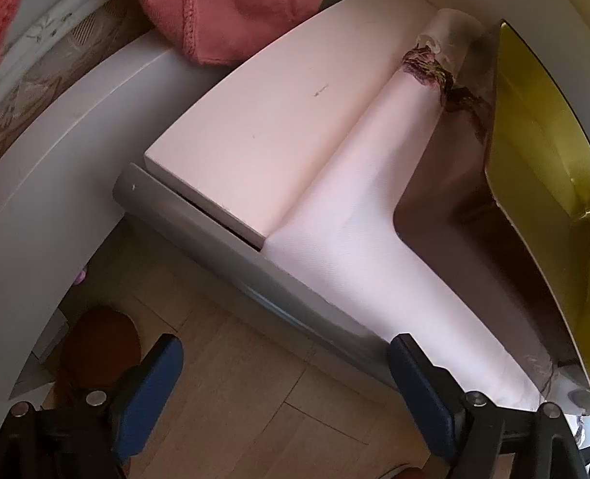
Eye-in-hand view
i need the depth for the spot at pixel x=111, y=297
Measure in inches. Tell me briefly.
About 12.5 in from the camera.

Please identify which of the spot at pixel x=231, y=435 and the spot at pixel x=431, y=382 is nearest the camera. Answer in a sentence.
The spot at pixel x=431, y=382 is closer.

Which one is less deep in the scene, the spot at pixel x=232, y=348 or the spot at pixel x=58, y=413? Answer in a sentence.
The nearer one is the spot at pixel x=58, y=413.

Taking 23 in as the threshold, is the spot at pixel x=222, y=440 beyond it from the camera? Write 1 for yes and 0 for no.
0

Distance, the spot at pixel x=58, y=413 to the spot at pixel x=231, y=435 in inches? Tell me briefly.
Just about 12.3 in.

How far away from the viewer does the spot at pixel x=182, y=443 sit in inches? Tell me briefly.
Roughly 11.9 in from the viewpoint.

